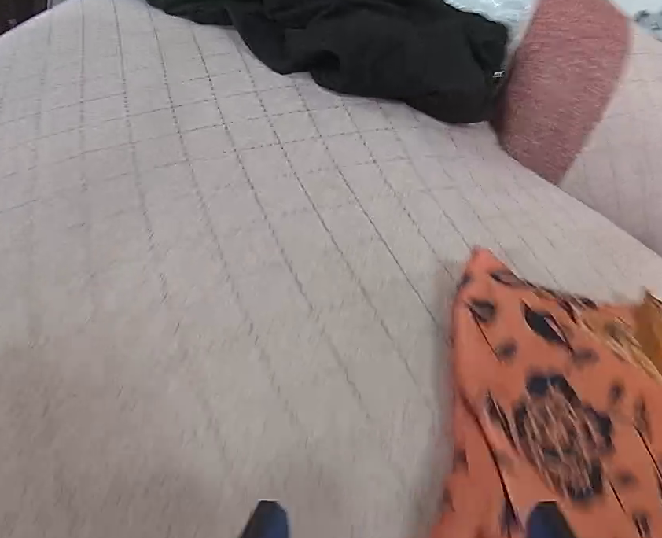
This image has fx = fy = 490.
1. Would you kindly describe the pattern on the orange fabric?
Dark floral and leaf print
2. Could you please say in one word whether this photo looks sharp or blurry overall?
Blurry
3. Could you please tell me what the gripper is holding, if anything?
The gripper does not appear to be holding anything.
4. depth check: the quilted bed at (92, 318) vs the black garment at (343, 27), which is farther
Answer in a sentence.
I'd go with the black garment.
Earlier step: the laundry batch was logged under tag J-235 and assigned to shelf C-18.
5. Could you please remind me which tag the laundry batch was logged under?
The laundry batch was logged under tag J-235.
